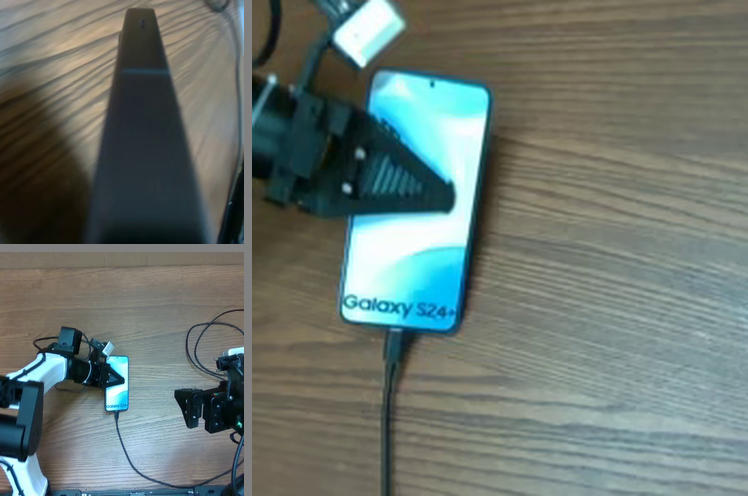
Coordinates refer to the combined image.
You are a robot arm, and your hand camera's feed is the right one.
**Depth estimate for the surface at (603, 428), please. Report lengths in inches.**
16.5 inches.

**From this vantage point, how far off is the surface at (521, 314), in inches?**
17.7 inches.

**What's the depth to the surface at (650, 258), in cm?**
43.9 centimetres.

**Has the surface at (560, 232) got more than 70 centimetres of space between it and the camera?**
No.

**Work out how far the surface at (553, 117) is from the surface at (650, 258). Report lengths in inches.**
4.8 inches.

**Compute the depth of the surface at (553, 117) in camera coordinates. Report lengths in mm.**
483 millimetres.

